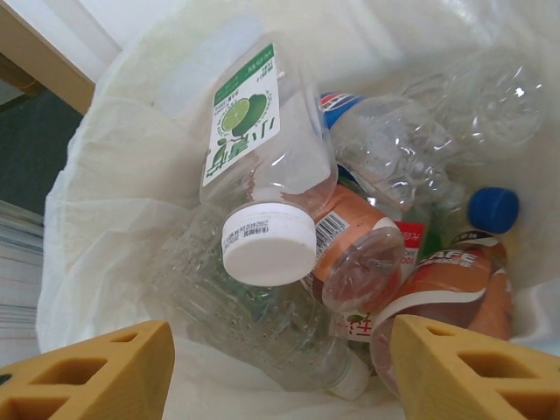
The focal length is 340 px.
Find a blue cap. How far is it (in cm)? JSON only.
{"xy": [493, 210], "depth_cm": 23.4}
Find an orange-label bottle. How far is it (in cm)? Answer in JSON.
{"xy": [350, 241], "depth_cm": 16.2}
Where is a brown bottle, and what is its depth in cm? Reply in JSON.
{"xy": [450, 293], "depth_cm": 16.7}
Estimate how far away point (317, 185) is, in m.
0.171
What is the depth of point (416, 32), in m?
0.211
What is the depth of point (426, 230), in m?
0.248
